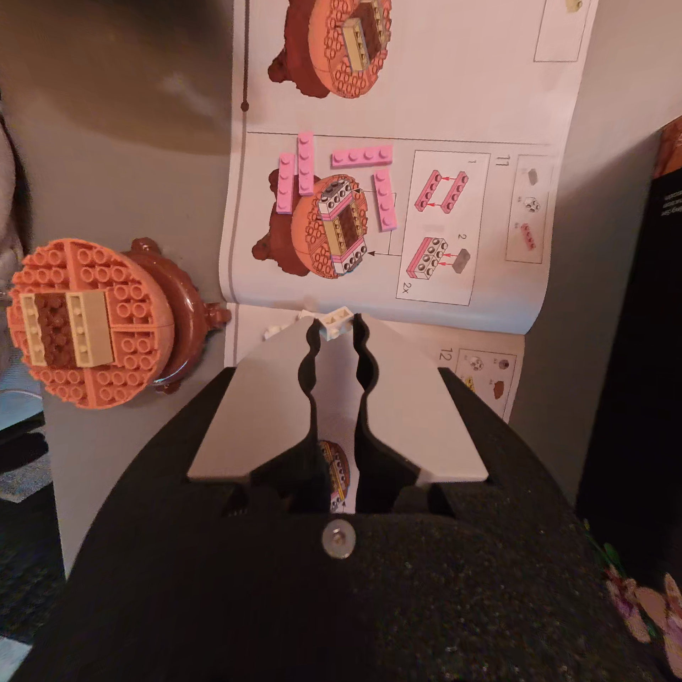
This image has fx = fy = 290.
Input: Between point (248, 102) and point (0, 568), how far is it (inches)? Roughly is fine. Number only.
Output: 18
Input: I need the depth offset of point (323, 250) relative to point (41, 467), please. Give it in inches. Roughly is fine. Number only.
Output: -37
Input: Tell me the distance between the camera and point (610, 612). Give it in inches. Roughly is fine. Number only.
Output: 2
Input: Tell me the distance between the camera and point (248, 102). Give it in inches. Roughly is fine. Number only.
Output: 6
